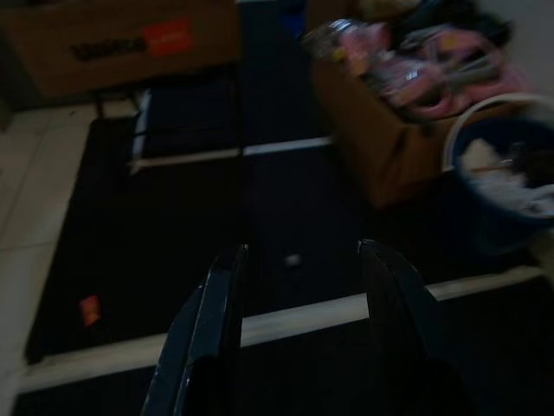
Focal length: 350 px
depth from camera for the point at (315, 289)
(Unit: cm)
Around 86.6 centimetres.
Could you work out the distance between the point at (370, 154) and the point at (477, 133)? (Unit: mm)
About 253 millimetres apart.
